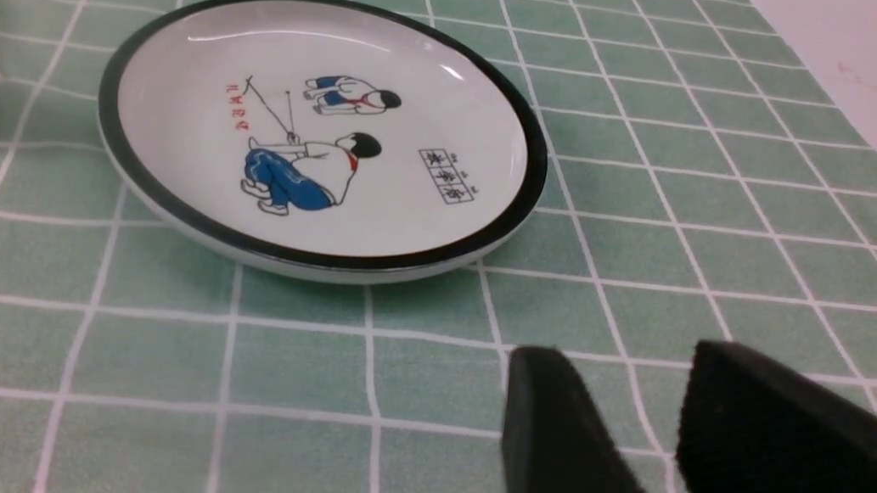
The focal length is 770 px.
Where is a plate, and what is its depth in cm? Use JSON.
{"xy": [323, 139], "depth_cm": 34.8}
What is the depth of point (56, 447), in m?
0.226
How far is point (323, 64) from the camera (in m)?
0.390
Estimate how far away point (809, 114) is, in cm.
46.1
